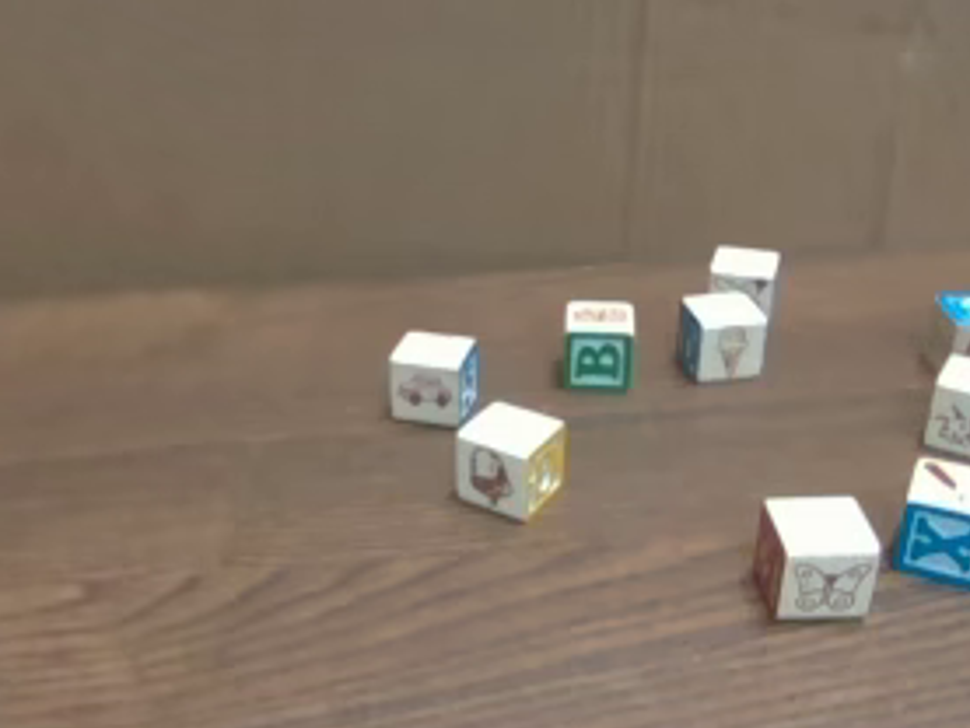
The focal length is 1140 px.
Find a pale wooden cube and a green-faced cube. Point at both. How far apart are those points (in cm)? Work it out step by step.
Pale wooden cube: pixel (814, 540), depth ≈ 35.6 cm
Green-faced cube: pixel (604, 320), depth ≈ 49.7 cm
Difference in the image plane ≈ 9.3 cm
Depth difference = 49.7 - 35.6 = 14.1 cm
Total distance = √(difference in the image plane² + depth difference²) = √(9.3² + 14.1²) = 16.9 cm
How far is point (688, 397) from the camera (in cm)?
50.1
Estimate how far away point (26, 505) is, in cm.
43.7
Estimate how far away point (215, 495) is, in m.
0.439
